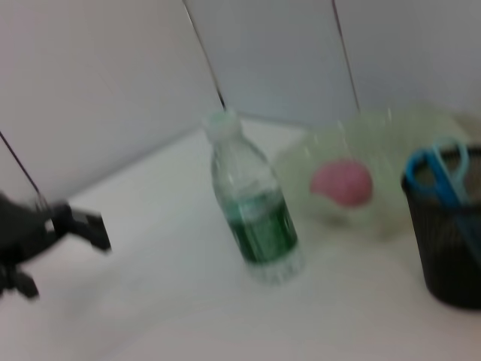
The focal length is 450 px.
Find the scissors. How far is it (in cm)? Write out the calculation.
Position in the image: (448, 188)
Endpoints: (405, 174), (466, 173)
Apparent size = √((466 − 405)² + (174 − 173)²) = 61 px
True size ≈ 4.9 cm
Depth = focal length × true size / apparent size = 450 × 4.9 / 61 = 36.1 cm
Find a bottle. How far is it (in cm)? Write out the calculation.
Position in the image: (249, 197)
Endpoints: (223, 209), (278, 184)
Apparent size = √((278 − 223)² + (209 − 184)²) = 60 px
True size ≈ 5.6 cm
Depth = focal length × true size / apparent size = 450 × 5.6 / 60 = 42.0 cm
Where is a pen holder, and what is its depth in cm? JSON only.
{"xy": [452, 270], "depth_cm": 33.3}
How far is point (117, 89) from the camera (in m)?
0.87
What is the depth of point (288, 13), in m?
0.66
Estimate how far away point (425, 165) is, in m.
0.36
